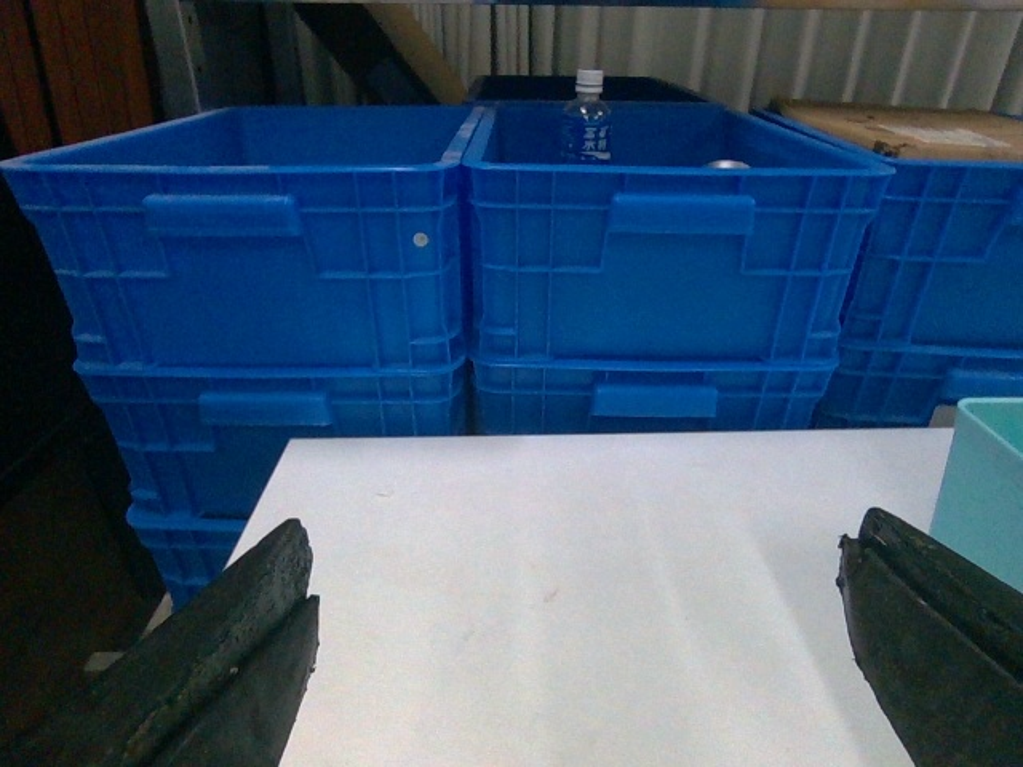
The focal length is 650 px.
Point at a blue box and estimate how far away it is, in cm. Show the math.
Pixel: (261, 235)
Opposite edges: (42, 238), (459, 238)
Span in the image = 459 - 42 = 417 px
Real span ≈ 30.2 cm
Distance = focal length × real span / span in the image = 650 × 30.2 / 417 = 47.1 cm
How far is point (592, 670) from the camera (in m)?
0.344
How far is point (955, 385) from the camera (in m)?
0.576
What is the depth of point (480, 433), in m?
0.593
